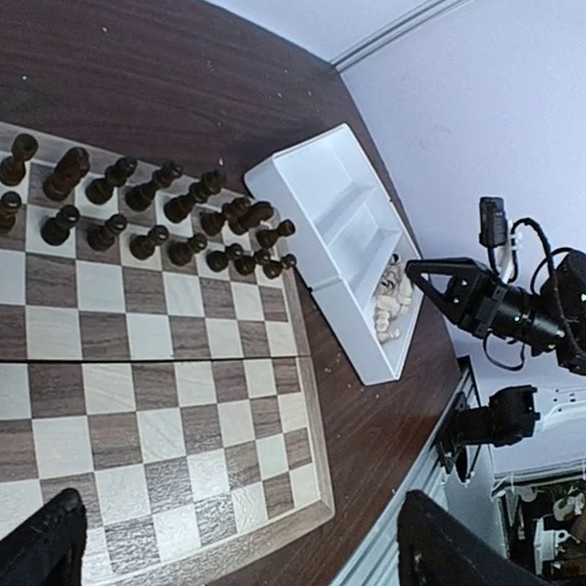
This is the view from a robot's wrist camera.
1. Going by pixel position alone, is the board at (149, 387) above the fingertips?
yes
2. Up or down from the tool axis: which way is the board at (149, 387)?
down
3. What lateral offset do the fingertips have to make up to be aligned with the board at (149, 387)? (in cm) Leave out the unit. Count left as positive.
5.5
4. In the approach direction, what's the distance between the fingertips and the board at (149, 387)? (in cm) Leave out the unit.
13.0
